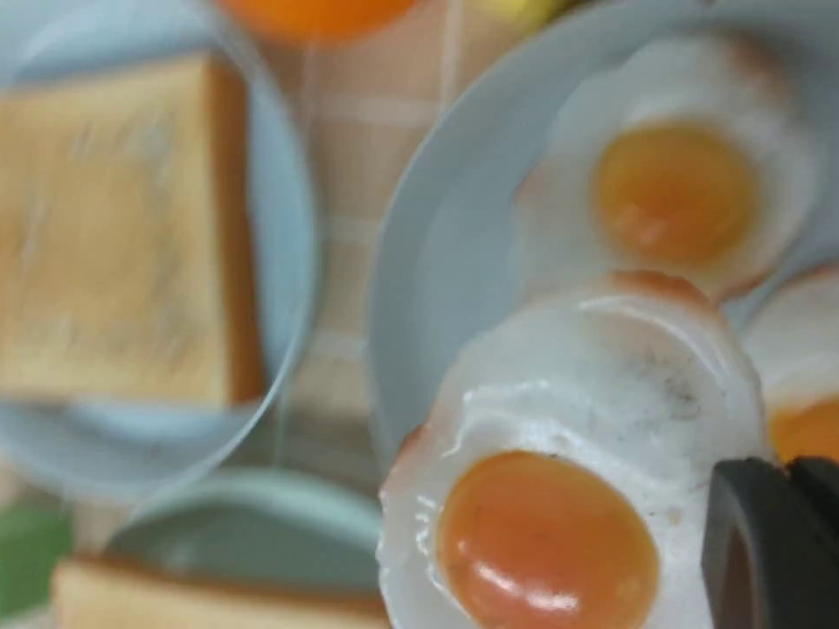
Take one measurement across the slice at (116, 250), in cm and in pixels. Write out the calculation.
Real span ≈ 10.7 cm
Edges: (105, 75), (126, 398)
Apparent span = √((126 - 105)² + (398 - 75)²) = 324 px
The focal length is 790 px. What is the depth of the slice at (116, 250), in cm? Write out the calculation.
Distance from the camera = focal length · real span / apparent span = 790 · 10.7 / 324 = 26.1 cm
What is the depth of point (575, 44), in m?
0.198
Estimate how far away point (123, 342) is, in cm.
26.8
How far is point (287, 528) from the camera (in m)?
0.268
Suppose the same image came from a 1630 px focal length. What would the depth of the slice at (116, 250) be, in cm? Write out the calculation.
Distance from the camera = focal length · real span / apparent span = 1630 · 10.7 / 324 = 53.8 cm
